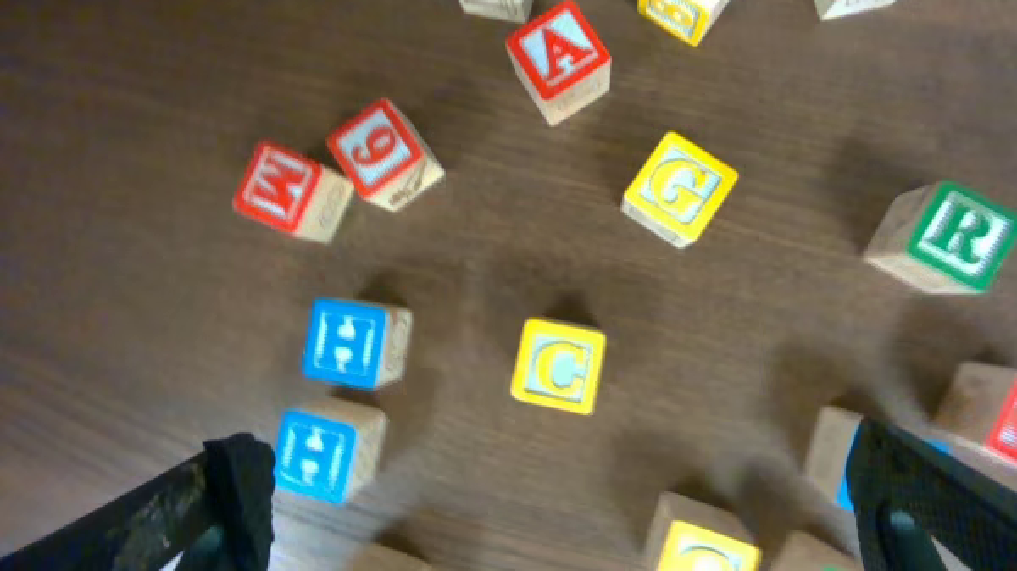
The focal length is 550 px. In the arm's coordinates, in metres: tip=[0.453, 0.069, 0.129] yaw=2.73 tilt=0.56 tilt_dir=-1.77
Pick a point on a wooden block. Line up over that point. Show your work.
Wooden block: at (378, 148)
Spot straight below the gripper: (577, 386)
Gap right in the picture ≈ -0.079 m
Gap up in the picture ≈ 0.090 m
Picture right, in the arm's axes = (cos(yaw), sin(yaw)) = (cos(2.73), sin(2.73)) = (-0.916, 0.400)
Picture up, in the arm's axes = (-sin(yaw), cos(yaw)) = (-0.400, -0.916)
Move = gap right * picture right + gap up * picture up = -0.079 * (-0.916, 0.400) + 0.090 * (-0.400, -0.916) = (0.036, -0.114) m
New position = tip + move = (0.453, 0.069) + (0.036, -0.114) = (0.489, -0.045) m
Distance to move = sqrt(0.036^2 + (-0.114)^2) = 0.120 m
Lined up before moving (within 0.02 m)? 0.120 >= 0.02, so no
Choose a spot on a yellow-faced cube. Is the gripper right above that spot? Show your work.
Yellow-faced cube: at (563, 348)
Spot straight below the gripper: (577, 386)
Gap right in the picture ≈ -0.005 m
Gap up in the picture ≈ 0.014 m
Picture right, in the arm's axes = (cos(yaw), sin(yaw)) = (cos(2.73), sin(2.73)) = (-0.916, 0.400)
Picture up, in the arm's axes = (-sin(yaw), cos(yaw)) = (-0.400, -0.916)
Move = gap right * picture right + gap up * picture up = -0.005 * (-0.916, 0.400) + 0.014 * (-0.400, -0.916) = (-0.001, -0.015) m
New position = tip + move = (0.453, 0.069) + (-0.001, -0.015) = (0.452, 0.054) m
Distance to move = sqrt((-0.001)^2 + (-0.015)^2) = 0.015 m
Lined up (within 0.02 m)? 0.015 < 0.02, so yes
